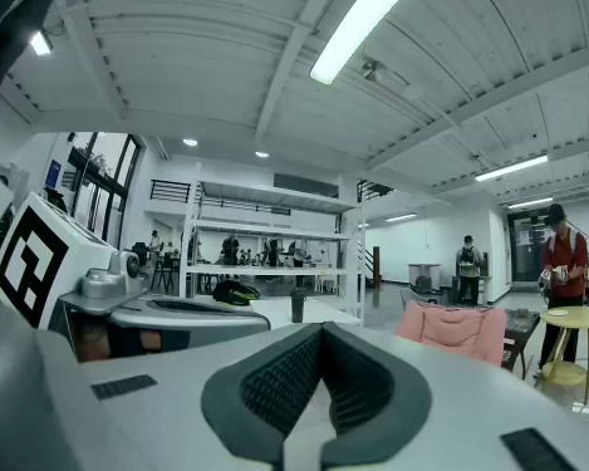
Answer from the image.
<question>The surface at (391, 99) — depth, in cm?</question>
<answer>From where the picture was taken, the surface at (391, 99) is about 168.3 cm away.</answer>
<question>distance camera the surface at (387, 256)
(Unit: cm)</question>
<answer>The surface at (387, 256) sits 610.1 cm from the camera.</answer>
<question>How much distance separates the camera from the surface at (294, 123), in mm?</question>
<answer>The distance between the lens and the surface at (294, 123) is 2393 mm.</answer>
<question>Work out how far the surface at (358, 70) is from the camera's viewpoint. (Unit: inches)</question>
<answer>The camera is separated from the surface at (358, 70) by 55.9 in.</answer>
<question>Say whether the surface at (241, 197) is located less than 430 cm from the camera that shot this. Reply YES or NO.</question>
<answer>YES</answer>
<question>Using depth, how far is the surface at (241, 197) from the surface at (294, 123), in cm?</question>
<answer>From the surface at (241, 197) to the surface at (294, 123) it is 123.2 cm.</answer>
